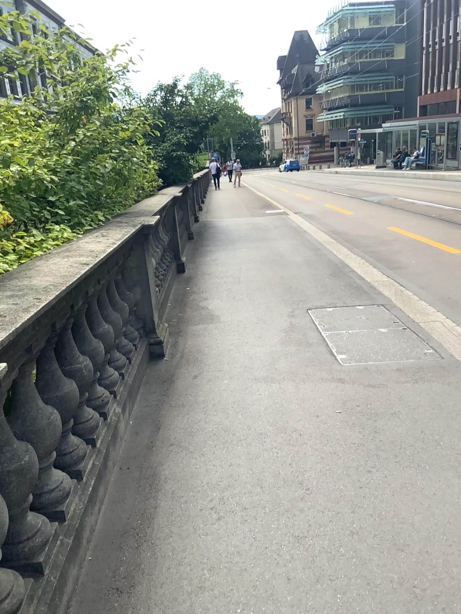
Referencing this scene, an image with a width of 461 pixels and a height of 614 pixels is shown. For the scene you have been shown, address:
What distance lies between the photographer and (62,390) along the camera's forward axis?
2002 mm

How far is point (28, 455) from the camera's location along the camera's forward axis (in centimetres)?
150

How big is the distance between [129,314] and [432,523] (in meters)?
2.31

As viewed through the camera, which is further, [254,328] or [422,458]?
[254,328]

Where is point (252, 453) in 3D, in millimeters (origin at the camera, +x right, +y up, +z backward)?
(113, -764, -2557)

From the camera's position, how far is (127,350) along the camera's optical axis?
3408 millimetres

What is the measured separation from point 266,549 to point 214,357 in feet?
6.32

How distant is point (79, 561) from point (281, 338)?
2.46m

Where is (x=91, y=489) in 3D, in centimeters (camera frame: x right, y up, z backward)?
(-56, -77, -209)

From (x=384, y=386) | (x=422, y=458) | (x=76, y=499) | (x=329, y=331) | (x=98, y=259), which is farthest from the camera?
(x=329, y=331)

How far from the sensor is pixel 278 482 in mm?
2318

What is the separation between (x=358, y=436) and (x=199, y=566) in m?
1.14

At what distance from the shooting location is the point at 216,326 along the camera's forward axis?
436cm

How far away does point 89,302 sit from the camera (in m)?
2.45

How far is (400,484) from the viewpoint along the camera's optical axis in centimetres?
225

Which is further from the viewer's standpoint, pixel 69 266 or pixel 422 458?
pixel 422 458

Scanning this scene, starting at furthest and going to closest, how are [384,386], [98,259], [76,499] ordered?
1. [384,386]
2. [98,259]
3. [76,499]

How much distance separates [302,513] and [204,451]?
0.67 metres

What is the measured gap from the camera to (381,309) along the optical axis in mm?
4633

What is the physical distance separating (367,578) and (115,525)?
100cm

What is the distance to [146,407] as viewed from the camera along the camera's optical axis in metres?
3.11

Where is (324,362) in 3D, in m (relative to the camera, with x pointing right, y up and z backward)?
(0.66, -0.43, -3.56)

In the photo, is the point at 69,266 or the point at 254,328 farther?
the point at 254,328
